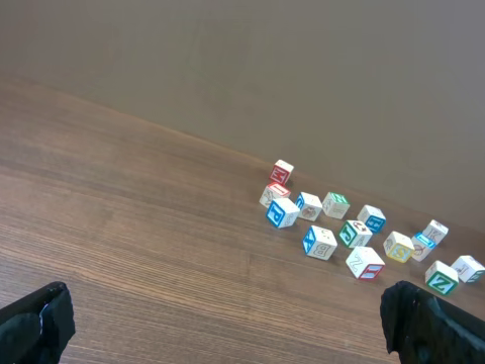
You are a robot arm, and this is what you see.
Lining my fingers up with the pale wooden cube seen at (366, 264) takes a sideways move of 17cm to the right.
From the end effector fingertips to the green-faced cube seen at (355, 234) it is 41cm.
Counting only the direction the gripper points, the pale wooden cube seen at (366, 264) is ahead of the jaw tips by 26cm.
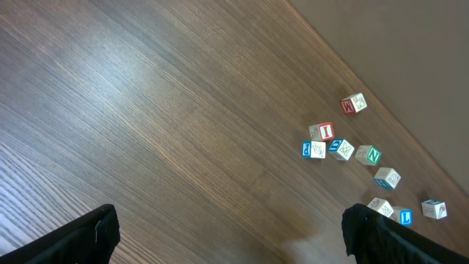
Lining my fingers up with the top cube seen at (354, 103) takes a sideways move of 23cm to the right.
From the end effector fingertips to the green-faced cube seen at (368, 154) it is 45cm.
Counting only the direction the gripper points, the top cube seen at (354, 103) is ahead of the jaw tips by 37cm.
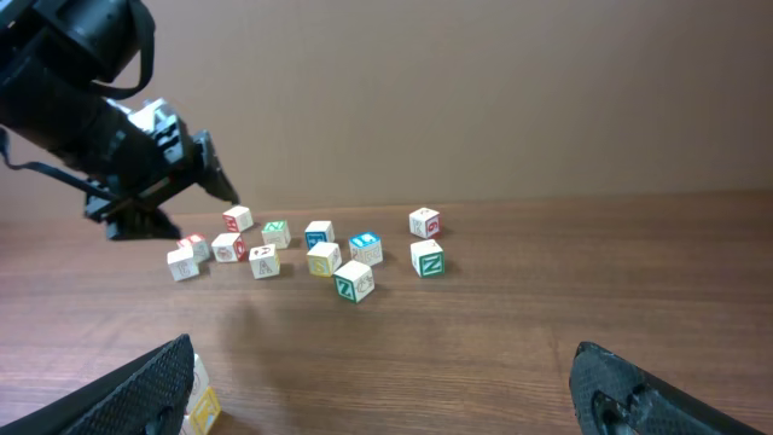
Lining my fingers up with the green-faced cube seen at (428, 259) takes a sideways move of 5cm to the right.
From the end effector fingertips to the pale wooden cube seen at (425, 218) it is 43cm.
Counting only the direction the gripper points, the green-faced cube seen at (428, 259) is ahead of the jaw tips by 31cm.
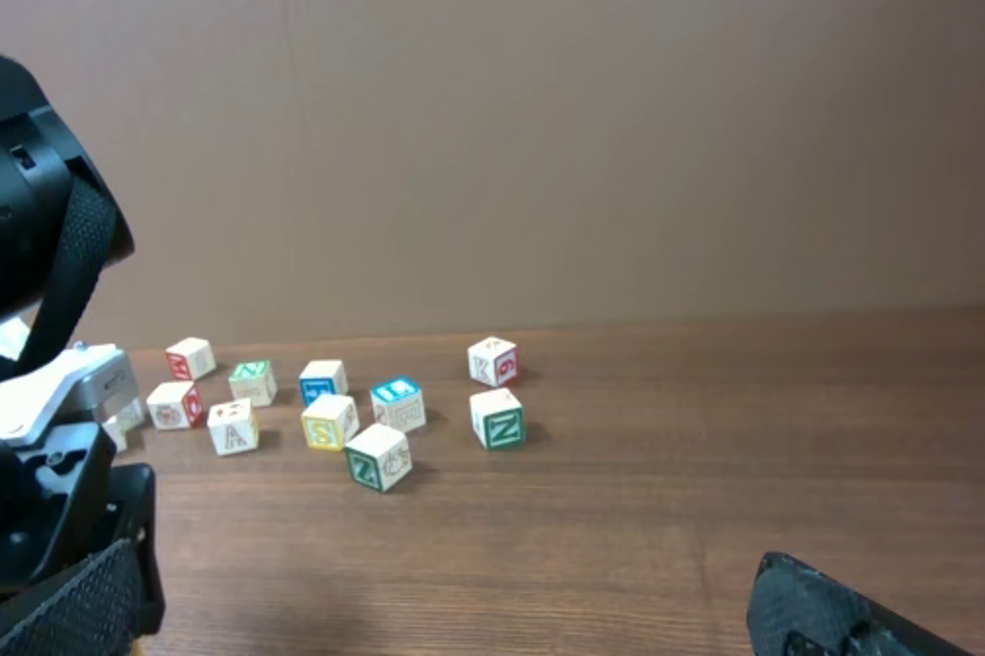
Lining my fingers up with the green-faced cube seen at (397, 397) takes a sideways move of 4cm to the left.
From the end effector fingertips to the pale wooden cube seen at (331, 422) it is 38cm.
Counting only the direction the gripper points, the green-faced cube seen at (397, 397) is ahead of the jaw tips by 34cm.
